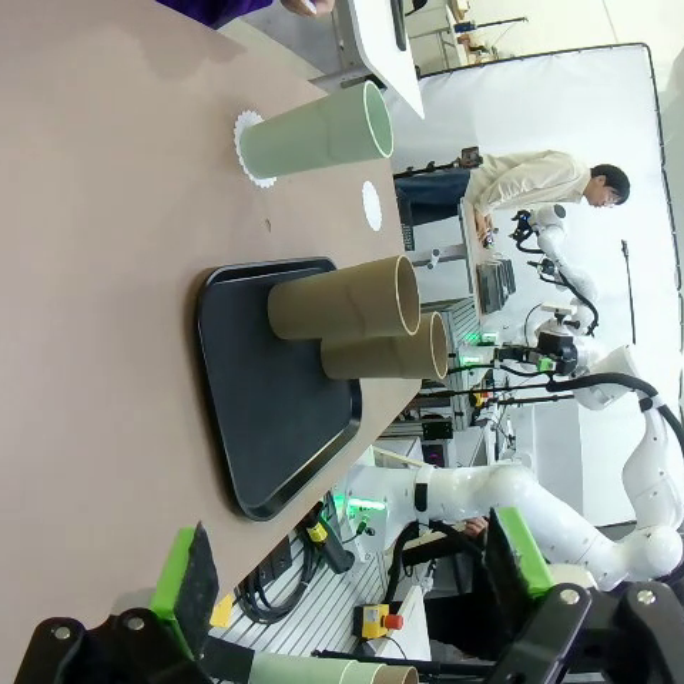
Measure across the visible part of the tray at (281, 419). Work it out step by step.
True span ≈ 26.3 cm
Edge pixels: (255, 264), (302, 486)
Span in the image = √((302 − 255)² + (486 − 264)²) = 227 px
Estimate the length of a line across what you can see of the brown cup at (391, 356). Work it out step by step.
True span ≈ 16.6 cm
Edge pixels: (325, 373), (446, 343)
Span in the image = √((446 − 325)² + (373 − 343)²) = 125 px
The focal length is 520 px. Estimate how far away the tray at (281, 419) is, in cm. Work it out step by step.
Depth = focal length × true span ÷ span in the image = 520 × 26.3 ÷ 227 = 60.2 cm
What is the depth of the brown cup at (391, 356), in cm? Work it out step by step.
Depth = focal length × true span ÷ span in the image = 520 × 16.6 ÷ 125 = 69.1 cm
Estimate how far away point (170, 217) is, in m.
0.435
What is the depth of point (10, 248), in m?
0.281
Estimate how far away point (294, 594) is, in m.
0.828
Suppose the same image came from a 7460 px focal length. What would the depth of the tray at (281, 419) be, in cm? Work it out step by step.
Depth = focal length × true span ÷ span in the image = 7460 × 26.3 ÷ 227 = 864.3 cm
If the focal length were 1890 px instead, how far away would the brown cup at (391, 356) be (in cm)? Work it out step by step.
Depth = focal length × true span ÷ span in the image = 1890 × 16.6 ÷ 125 = 251.0 cm
